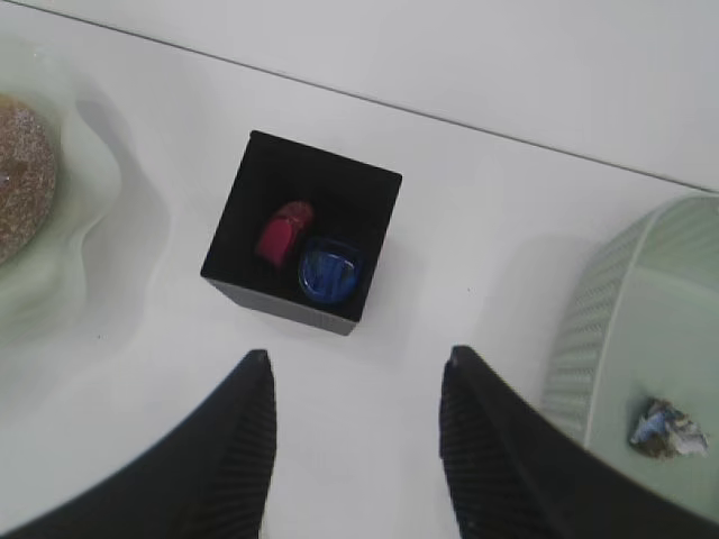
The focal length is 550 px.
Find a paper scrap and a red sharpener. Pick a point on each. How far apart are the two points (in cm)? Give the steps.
Paper scrap: pixel (667, 427), depth ≈ 31.1 cm
Red sharpener: pixel (282, 235), depth ≈ 28.3 cm
Difference in the image plane ≈ 23.8 cm
Depth difference = 31.1 - 28.3 = 2.8 cm
Total distance = √(difference in the image plane² + depth difference²) = √(23.8² + 2.8²) = 24.0 cm
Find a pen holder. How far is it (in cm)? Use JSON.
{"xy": [242, 185], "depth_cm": 24.3}
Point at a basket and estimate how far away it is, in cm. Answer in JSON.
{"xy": [607, 326], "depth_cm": 25.1}
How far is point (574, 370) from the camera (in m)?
0.276
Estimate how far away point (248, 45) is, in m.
0.367
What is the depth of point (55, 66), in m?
0.309
